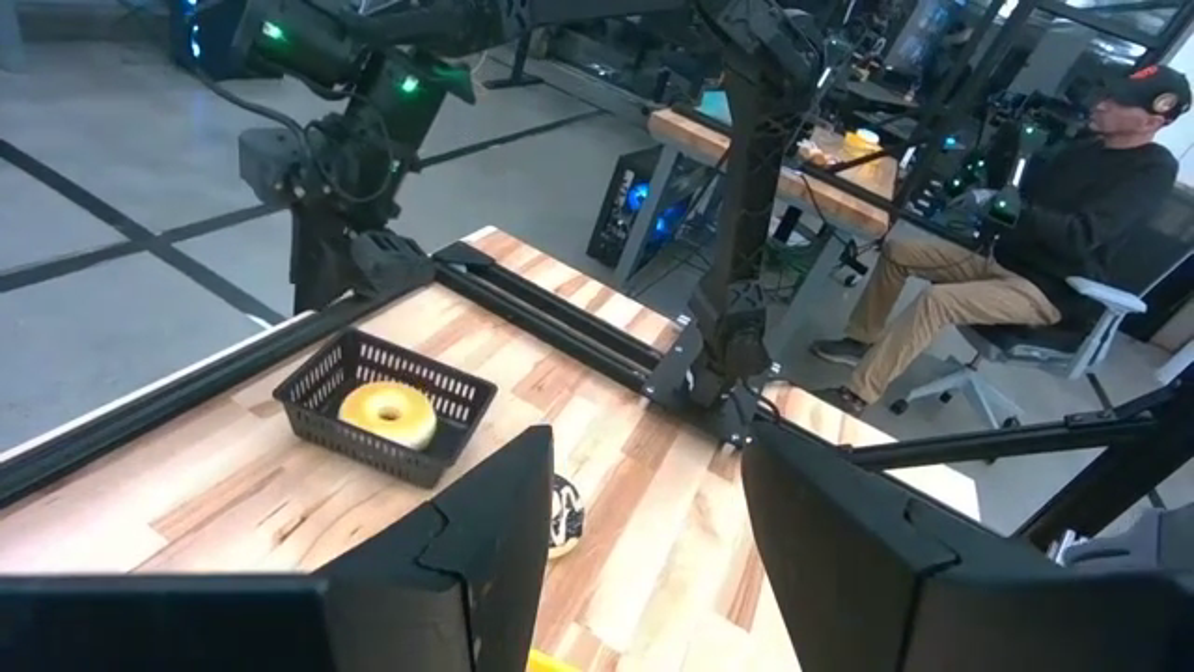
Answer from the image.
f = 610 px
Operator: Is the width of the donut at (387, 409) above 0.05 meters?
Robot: Yes
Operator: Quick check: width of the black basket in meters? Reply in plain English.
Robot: About 0.156 meters across.
